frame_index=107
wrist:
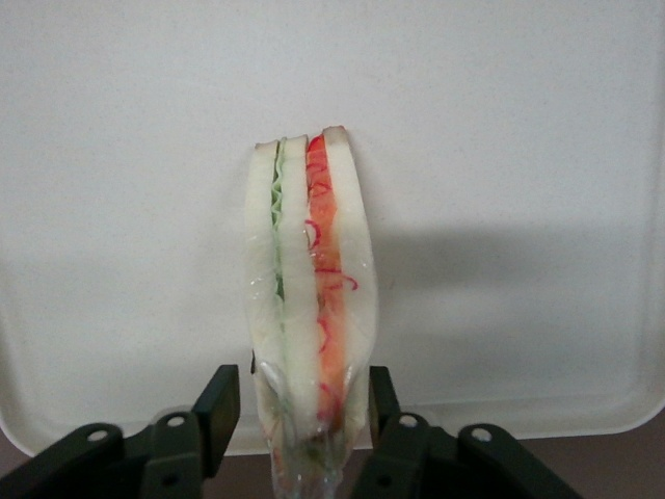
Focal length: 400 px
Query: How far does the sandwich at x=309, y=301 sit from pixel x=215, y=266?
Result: 8.8 cm
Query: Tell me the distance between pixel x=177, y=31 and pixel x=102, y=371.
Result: 19.0 cm
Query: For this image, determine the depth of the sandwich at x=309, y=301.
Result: 15.1 cm
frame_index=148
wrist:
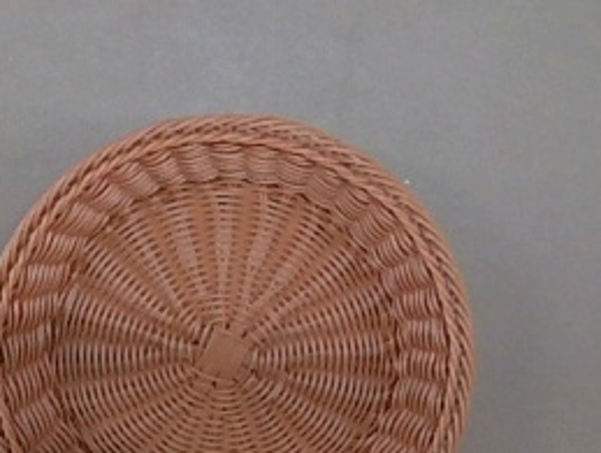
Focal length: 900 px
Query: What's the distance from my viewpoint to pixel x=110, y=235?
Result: 55.3 cm
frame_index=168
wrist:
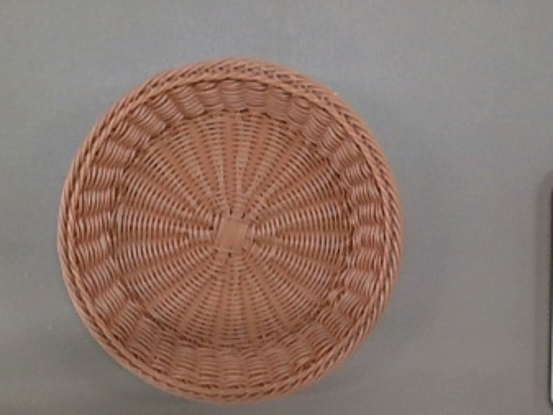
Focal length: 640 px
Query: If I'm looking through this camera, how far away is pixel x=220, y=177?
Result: 57.9 cm
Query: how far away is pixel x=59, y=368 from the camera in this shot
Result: 59.0 cm
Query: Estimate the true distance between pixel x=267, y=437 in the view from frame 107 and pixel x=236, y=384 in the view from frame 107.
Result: 2.4 cm
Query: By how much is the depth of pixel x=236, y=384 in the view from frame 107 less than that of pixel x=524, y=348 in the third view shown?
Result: 47.5 cm
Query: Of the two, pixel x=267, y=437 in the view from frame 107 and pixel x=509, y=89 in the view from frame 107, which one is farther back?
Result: pixel x=509, y=89 in the view from frame 107
